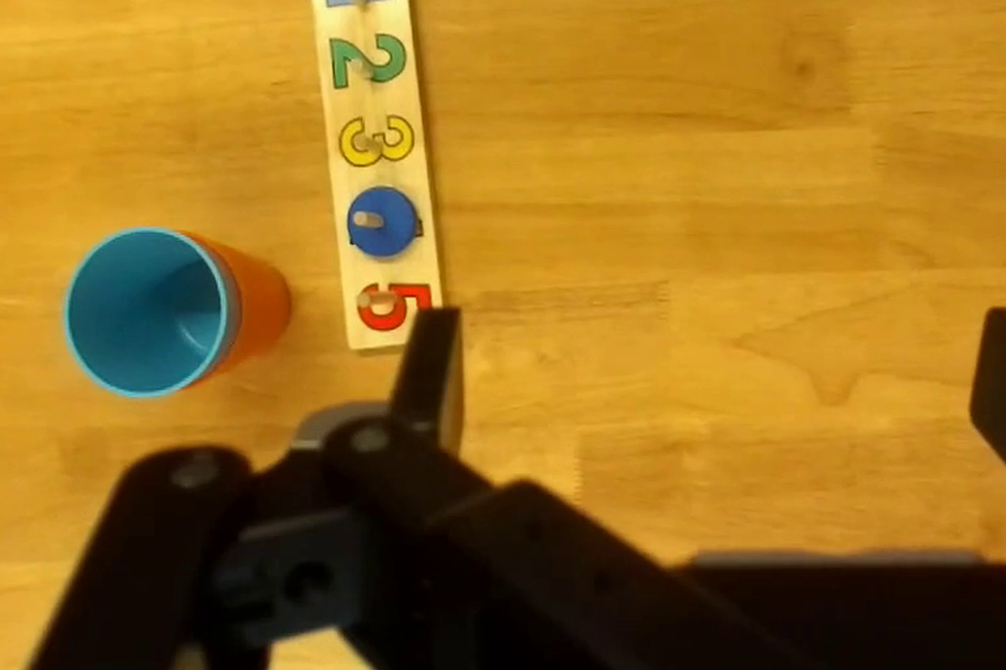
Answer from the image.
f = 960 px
With the camera looking straight north, which compass direction, east or west, leads from the blue cup at x=153, y=293 toward the blue disc at x=386, y=228? east
Which side of the blue cup at x=153, y=293, left or right, should a spoon go if it must sit between the blue cup at x=153, y=293 and the blue disc at x=386, y=228 in the picture? right
